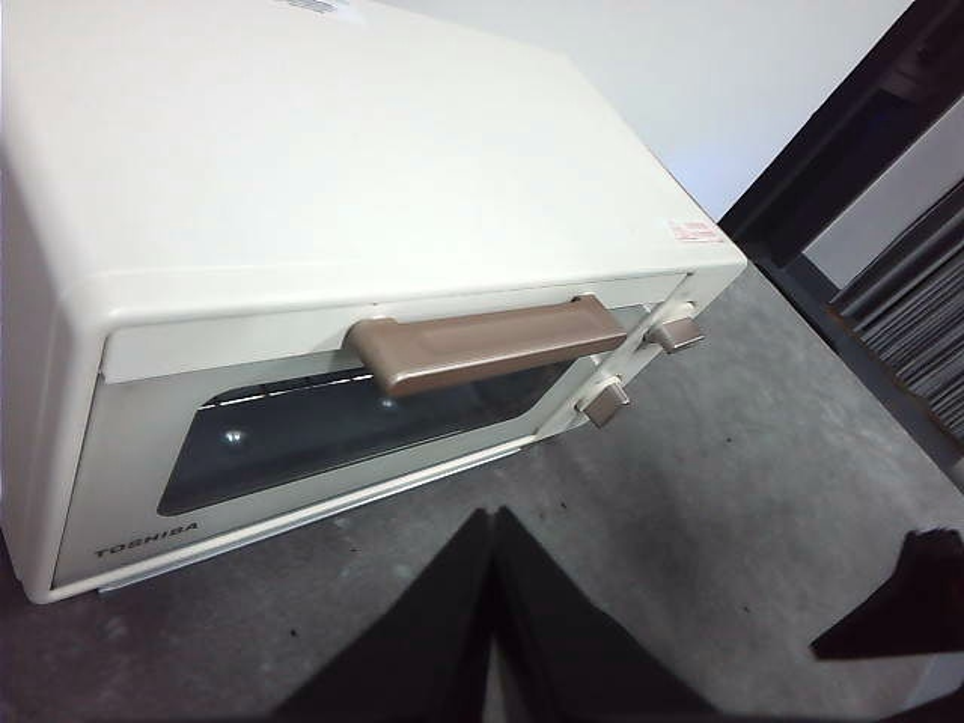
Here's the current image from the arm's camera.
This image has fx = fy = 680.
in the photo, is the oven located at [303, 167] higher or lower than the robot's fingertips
higher
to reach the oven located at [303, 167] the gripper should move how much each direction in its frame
left by 7.0 centimetres, up by 5.0 centimetres, forward by 15.3 centimetres
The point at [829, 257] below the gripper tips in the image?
no
